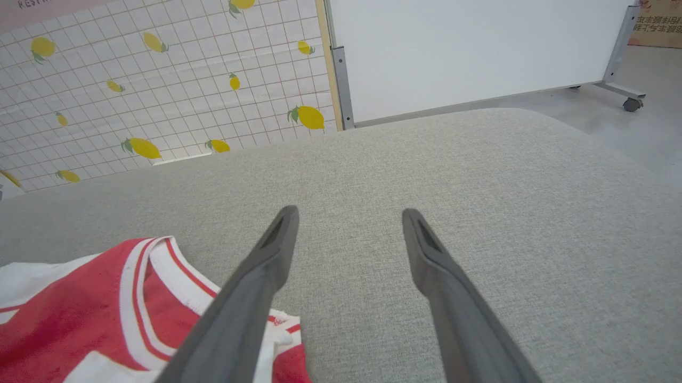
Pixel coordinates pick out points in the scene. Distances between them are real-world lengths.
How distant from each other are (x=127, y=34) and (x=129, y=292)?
82.4 centimetres

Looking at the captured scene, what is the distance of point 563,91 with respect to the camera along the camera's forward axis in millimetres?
1245

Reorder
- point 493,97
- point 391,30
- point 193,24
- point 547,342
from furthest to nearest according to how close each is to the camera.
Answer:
point 493,97, point 391,30, point 193,24, point 547,342

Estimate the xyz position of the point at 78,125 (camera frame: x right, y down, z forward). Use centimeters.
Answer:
(-85.1, -21.0, 81.1)

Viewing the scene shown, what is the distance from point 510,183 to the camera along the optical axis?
0.26 meters

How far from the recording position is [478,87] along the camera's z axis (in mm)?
1023

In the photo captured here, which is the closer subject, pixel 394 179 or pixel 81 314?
pixel 81 314

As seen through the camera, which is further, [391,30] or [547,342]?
[391,30]

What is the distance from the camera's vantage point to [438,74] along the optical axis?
0.98 metres

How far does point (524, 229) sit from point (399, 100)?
2.972 ft

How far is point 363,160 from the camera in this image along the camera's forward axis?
0.31 metres

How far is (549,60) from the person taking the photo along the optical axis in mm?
982

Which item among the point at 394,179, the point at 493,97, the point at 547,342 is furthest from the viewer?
the point at 493,97

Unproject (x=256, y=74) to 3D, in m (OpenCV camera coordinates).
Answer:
(-0.252, -0.346, 0.778)

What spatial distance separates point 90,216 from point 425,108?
1.05 meters

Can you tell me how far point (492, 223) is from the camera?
0.714 feet

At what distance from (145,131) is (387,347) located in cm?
100.6

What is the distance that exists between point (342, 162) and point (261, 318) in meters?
0.26

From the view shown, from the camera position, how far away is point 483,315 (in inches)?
2.46

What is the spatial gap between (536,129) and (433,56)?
2.369 feet

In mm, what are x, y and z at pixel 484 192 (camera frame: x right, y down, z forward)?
(136, 2, 249)

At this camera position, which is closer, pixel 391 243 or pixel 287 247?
pixel 287 247

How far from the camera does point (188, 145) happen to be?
2.927ft
